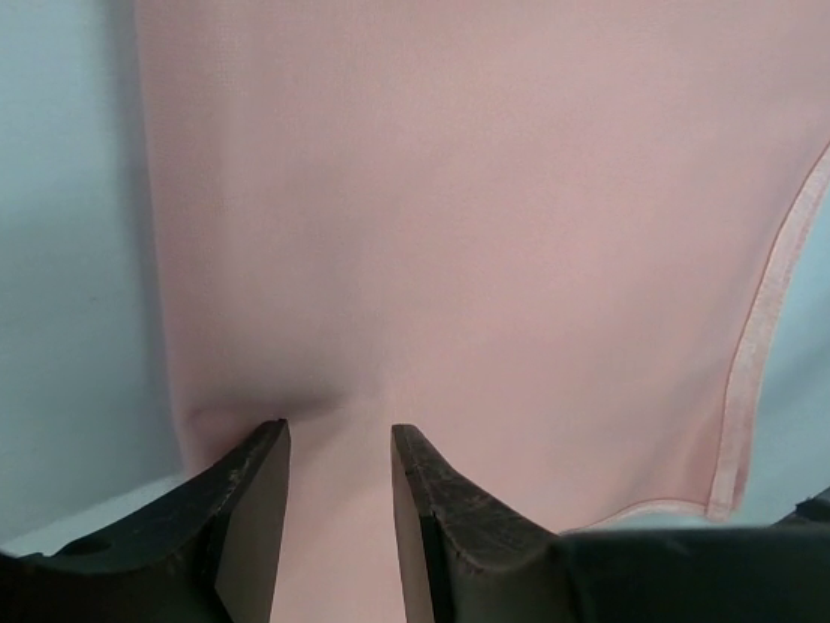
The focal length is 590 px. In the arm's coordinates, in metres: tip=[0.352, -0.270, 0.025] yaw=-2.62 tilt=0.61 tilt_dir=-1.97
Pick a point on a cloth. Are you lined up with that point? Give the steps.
Cloth: at (505, 225)
Going straight down, the gripper lands at: (324, 417)
Error right in the picture ≈ 0.056 m
Error up in the picture ≈ 0.042 m
Picture right, in the arm's axes = (cos(yaw), sin(yaw)) = (cos(-2.62), sin(-2.62)) = (-0.867, -0.498)
Picture up, in the arm's axes = (-sin(yaw), cos(yaw)) = (0.498, -0.867)
Move = error right × picture right + error up × picture up = 0.056 × (-0.867, -0.498) + 0.042 × (0.498, -0.867) = (-0.028, -0.064) m
Goal = tip + move = (0.352, -0.270) + (-0.028, -0.064) = (0.324, -0.334) m
Distance to move = √((-0.028)² + (-0.064)²) = 0.070 m
Lined up (within 0.02 m)? 0.070 ≥ 0.02, so no
